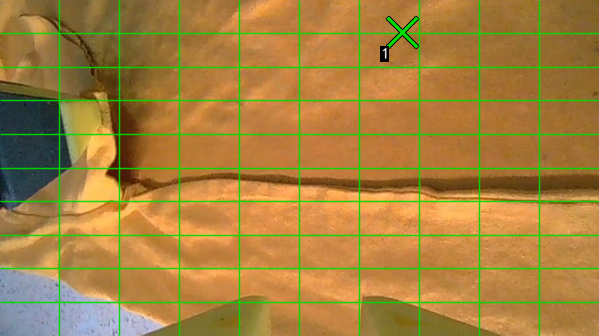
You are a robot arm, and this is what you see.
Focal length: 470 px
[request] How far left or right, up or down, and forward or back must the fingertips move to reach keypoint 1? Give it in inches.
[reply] right: 1.5 inches, up: 1.1 inches, forward: 4.9 inches
